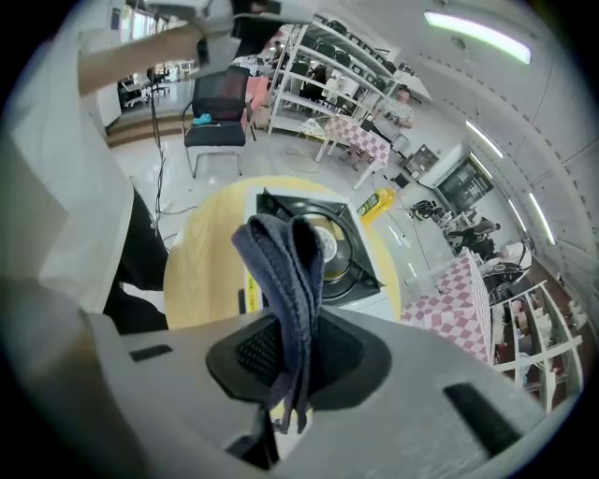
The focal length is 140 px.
Is the point at (401, 254) further away from the camera than the point at (337, 262)? Answer yes or no. Answer: Yes
Is the stove at (332, 252) in front of the point at (345, 185), as seen from the camera? Answer yes or no. Answer: Yes
Next: the table at (202, 272) or the point at (195, 203), which is closer to the camera? Answer: The table at (202, 272)
How far does the camera sit from the point at (236, 137)? Answer: 960mm
For this image, determine the depth of the point at (179, 157). Answer: 1184mm
What's the z-distance of the point at (283, 116) from the camera? Answer: 2227mm
